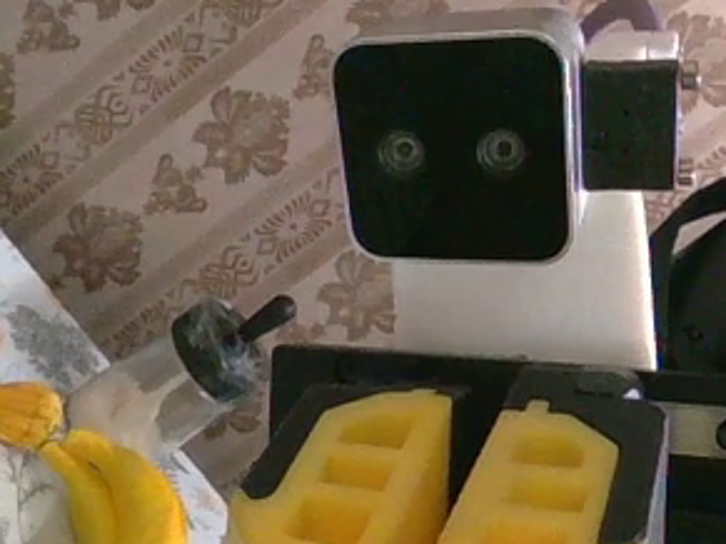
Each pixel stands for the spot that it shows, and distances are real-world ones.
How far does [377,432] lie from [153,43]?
551 mm

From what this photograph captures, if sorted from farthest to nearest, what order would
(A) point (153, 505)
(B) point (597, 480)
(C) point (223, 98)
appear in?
(C) point (223, 98), (A) point (153, 505), (B) point (597, 480)

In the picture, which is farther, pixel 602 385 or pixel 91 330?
pixel 91 330

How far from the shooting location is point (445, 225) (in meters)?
0.18

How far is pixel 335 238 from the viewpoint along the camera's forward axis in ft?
2.23

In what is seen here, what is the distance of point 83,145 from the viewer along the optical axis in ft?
2.23

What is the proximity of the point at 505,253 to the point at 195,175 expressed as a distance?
1.720 ft

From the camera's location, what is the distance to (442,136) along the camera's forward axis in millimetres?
172

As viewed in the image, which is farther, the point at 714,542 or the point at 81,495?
the point at 81,495

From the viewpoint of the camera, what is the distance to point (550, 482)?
0.14 metres

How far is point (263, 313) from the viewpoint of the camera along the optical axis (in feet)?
1.84

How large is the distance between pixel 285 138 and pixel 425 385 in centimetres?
50.8

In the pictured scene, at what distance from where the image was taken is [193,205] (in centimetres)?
68.4

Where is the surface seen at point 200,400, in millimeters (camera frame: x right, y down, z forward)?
(-93, 73, 555)

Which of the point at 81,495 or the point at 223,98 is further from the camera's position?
the point at 223,98

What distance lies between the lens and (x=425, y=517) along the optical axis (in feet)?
0.47

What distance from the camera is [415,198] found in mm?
179

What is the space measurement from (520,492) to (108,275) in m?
0.60

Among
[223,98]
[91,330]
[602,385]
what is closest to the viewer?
[602,385]

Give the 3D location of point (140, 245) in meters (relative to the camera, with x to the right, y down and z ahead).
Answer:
(-0.159, -0.019, 0.696)

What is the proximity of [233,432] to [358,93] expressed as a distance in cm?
57.7

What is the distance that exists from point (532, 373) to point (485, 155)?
39 millimetres

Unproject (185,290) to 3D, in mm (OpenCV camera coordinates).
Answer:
(-128, 13, 701)
